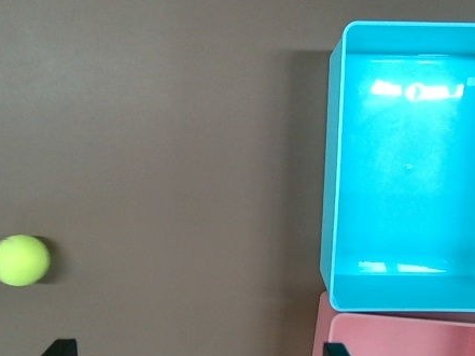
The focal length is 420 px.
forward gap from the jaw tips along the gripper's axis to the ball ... 31.3 centimeters
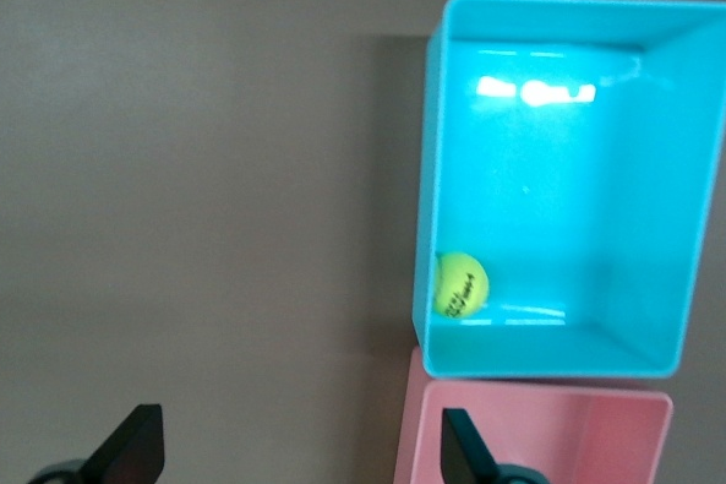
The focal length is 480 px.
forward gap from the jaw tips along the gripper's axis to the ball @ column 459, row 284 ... 29.9 centimeters
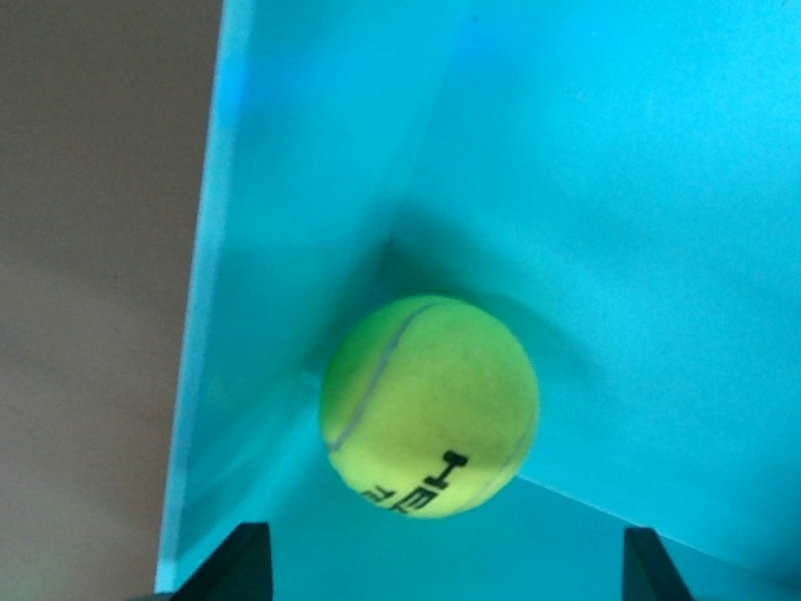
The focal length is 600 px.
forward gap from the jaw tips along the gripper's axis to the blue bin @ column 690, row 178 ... 4.0 centimeters
